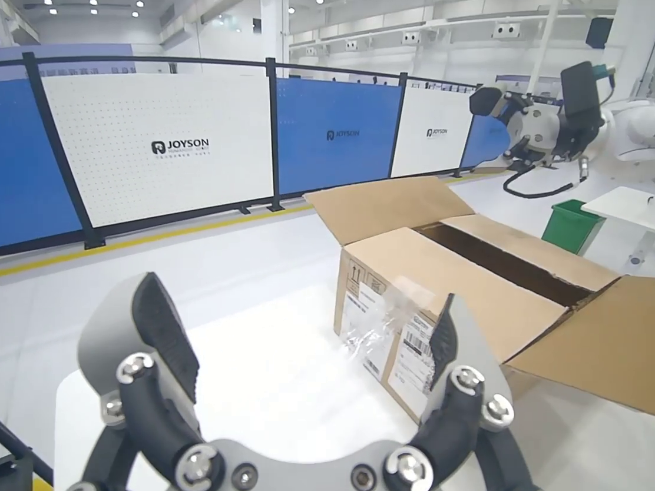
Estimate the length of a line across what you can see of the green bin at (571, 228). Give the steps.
Physical size ≈ 25.7 cm
Opposite edges: (551, 215), (595, 235)
Size in the image = √((595 − 551)² + (235 − 215)²) = 48 px
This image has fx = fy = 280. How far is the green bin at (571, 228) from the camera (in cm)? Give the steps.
Distance = focal length × physical size / size in the image = 280 × 25.7 / 48 = 149.9 cm
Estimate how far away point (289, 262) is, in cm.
189.0
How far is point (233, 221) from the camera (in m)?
2.445
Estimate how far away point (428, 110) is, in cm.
310.5
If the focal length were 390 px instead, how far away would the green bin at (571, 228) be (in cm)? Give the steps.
Distance = focal length × physical size / size in the image = 390 × 25.7 / 48 = 208.8 cm
